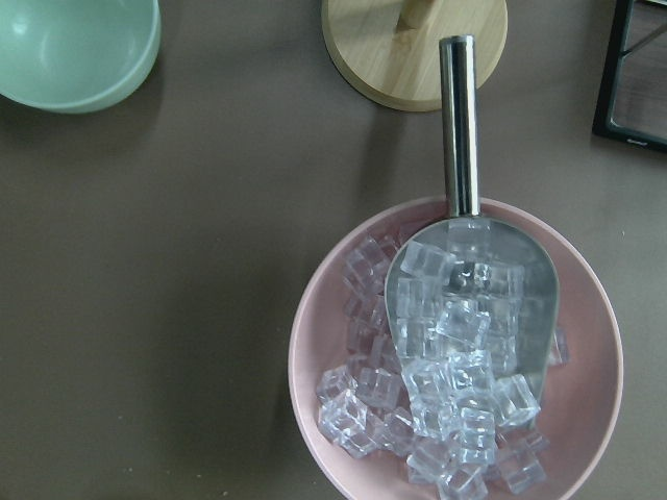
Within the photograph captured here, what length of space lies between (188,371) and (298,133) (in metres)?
0.205

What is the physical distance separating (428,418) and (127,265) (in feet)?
0.818

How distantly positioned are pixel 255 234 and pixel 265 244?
0.034 feet

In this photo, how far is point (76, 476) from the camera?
36.3 centimetres

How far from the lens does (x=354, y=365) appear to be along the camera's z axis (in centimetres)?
34.8

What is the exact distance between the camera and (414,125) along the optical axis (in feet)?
1.284

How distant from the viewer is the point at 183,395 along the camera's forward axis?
0.370m

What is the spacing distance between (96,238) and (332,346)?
201mm

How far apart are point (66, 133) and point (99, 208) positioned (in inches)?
2.58

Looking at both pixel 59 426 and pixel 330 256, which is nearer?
pixel 330 256

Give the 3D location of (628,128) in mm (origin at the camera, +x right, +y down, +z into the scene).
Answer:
(239, -97, 390)

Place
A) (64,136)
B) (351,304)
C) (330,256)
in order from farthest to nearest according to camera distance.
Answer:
(64,136) > (351,304) > (330,256)

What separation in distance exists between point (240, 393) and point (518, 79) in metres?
0.338

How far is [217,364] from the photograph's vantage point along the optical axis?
0.373 m

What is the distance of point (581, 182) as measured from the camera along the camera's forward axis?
0.394 m

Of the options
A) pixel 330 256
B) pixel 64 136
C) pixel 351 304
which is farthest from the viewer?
pixel 64 136

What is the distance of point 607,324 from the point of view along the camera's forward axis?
0.294 meters

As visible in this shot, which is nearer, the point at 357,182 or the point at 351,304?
the point at 351,304

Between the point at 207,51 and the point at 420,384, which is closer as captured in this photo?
the point at 420,384

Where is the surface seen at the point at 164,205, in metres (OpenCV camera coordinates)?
(-0.134, -0.034, 0.378)

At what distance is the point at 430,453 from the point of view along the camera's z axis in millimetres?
301

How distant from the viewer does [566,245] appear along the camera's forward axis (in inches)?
11.44

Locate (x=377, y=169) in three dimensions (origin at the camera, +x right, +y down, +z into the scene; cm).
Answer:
(3.5, -6.4, 38.7)
